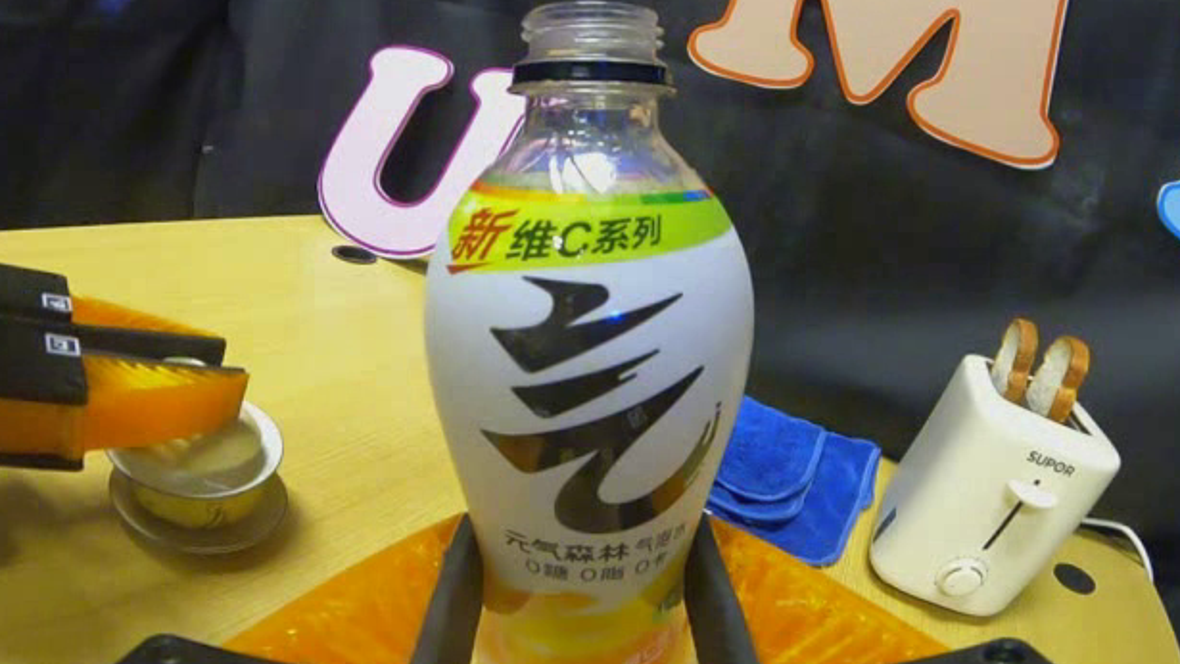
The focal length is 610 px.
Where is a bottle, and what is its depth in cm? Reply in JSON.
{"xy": [586, 308], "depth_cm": 8.5}
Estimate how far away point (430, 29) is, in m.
0.698
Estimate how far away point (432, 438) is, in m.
0.375
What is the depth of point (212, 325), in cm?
43.3
